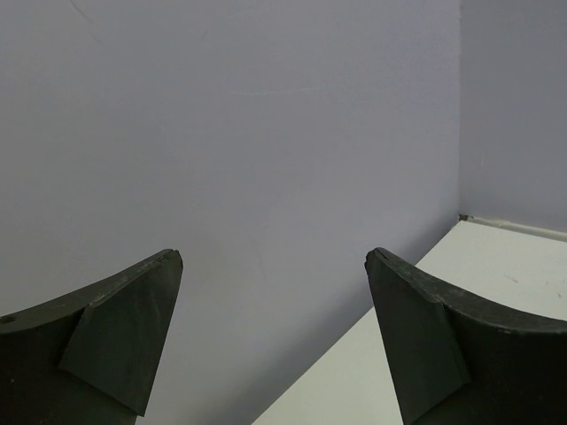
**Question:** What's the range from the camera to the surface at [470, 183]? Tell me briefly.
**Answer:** Approximately 63.2 centimeters.

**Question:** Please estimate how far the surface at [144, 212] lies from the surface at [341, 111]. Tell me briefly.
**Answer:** Estimated: 24.5 centimeters.

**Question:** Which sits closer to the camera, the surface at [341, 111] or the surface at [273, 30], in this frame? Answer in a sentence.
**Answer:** The surface at [273, 30] is the nearer one.

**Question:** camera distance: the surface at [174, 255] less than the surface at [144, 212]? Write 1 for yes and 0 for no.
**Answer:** 1

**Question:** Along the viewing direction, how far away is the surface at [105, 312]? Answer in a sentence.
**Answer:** I'd say 9.0 centimeters.

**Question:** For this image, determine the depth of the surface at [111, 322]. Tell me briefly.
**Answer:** About 9.3 centimeters.

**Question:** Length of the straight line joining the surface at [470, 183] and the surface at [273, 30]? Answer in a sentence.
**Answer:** My estimate is 48.5 centimeters.

